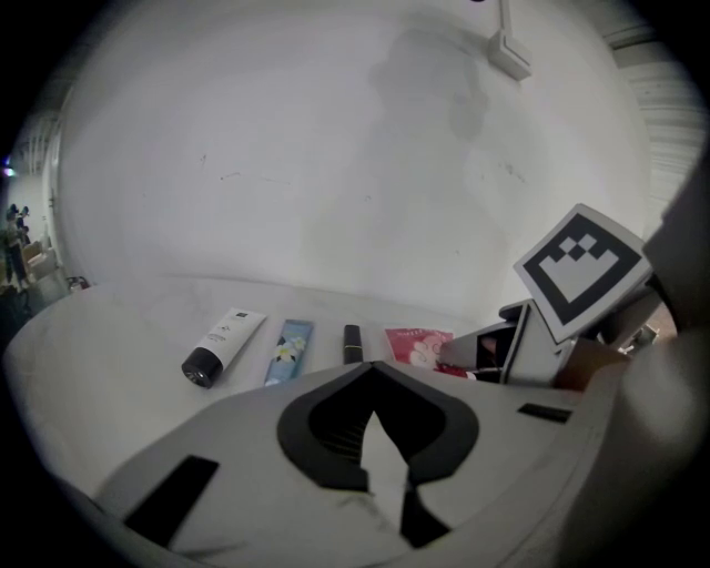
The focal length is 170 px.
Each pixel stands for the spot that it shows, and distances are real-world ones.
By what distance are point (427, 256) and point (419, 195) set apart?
105 mm

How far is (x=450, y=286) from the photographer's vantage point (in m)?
0.308

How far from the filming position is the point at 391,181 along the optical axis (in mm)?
234

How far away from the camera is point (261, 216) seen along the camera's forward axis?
0.788 feet

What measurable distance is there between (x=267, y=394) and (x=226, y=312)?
0.192 m

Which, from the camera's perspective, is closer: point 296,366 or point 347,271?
point 296,366

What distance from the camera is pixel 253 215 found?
0.238 meters

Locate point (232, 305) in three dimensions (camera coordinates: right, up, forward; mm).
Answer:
(-189, -36, 203)

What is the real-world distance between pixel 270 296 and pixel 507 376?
0.289m

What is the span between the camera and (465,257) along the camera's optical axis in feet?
0.943

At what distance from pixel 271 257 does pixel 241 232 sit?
0.233 ft

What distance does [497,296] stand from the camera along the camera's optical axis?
0.325 m

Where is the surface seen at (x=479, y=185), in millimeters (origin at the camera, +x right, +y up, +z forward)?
(203, 166, 234)

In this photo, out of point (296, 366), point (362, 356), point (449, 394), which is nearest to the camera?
point (449, 394)

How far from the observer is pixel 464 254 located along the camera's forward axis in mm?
285

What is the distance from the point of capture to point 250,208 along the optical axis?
9.15 inches

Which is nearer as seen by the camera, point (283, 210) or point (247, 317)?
point (247, 317)

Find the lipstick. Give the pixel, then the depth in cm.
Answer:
[353,343], 18.0 cm
